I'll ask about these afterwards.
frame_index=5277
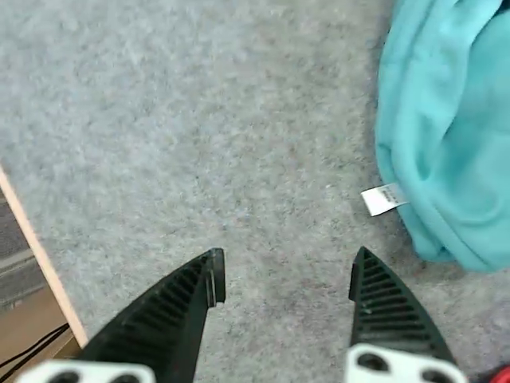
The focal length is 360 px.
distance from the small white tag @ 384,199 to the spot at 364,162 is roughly 0.02 meters
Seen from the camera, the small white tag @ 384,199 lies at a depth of 0.18 meters.
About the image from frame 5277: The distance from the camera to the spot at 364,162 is 0.19 meters.
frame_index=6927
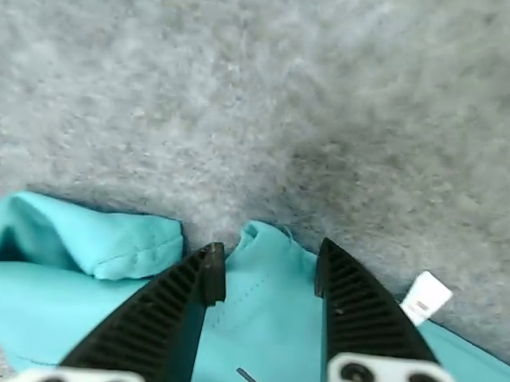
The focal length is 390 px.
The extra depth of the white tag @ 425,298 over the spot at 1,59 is 0.04 meters.
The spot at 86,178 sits 0.12 meters from the camera.
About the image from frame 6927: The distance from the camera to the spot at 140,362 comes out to 0.08 meters.
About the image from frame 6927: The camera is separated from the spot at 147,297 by 0.10 meters.
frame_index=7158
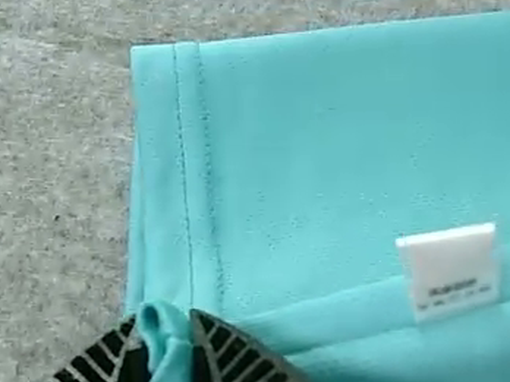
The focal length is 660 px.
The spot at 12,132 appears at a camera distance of 0.19 meters.
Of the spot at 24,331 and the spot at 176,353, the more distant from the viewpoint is the spot at 24,331.
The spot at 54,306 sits 0.17 meters from the camera.
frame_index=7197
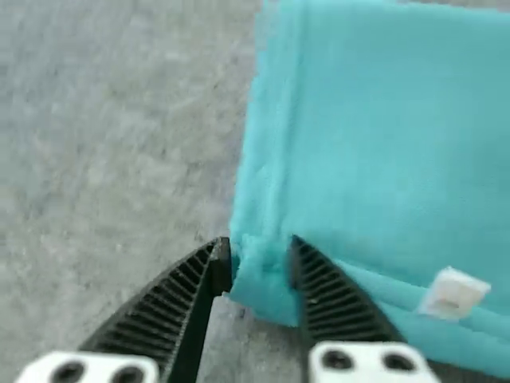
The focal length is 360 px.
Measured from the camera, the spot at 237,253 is 0.13 meters away.
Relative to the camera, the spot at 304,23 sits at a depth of 0.15 meters.
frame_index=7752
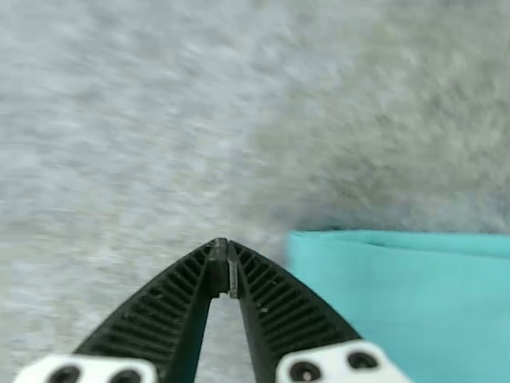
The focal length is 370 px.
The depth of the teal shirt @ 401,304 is 0.15 meters.
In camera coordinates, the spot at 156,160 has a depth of 0.13 meters.
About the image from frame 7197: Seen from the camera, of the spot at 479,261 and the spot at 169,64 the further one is the spot at 169,64.
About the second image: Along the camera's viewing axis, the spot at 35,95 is 0.11 meters out.
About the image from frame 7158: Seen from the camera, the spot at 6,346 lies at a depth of 0.17 meters.
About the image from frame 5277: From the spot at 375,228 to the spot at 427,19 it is 0.10 meters.
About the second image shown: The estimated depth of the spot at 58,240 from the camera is 0.12 meters.
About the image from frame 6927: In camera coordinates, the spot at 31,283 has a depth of 0.12 meters.
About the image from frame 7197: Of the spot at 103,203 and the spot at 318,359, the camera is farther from the spot at 103,203.
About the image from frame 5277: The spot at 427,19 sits 0.16 meters from the camera.
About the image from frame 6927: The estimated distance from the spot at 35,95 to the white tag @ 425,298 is 0.14 meters.
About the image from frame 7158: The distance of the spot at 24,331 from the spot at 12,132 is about 0.06 meters.
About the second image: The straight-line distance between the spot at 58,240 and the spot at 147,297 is 0.04 meters.
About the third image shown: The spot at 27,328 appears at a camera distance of 0.17 meters.
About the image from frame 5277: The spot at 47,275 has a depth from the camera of 0.20 meters.
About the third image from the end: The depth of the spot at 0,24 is 0.20 meters.
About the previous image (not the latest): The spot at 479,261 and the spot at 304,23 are 0.11 meters apart.
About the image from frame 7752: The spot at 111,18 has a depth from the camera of 0.11 meters.
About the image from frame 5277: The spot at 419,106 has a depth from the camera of 0.16 meters.
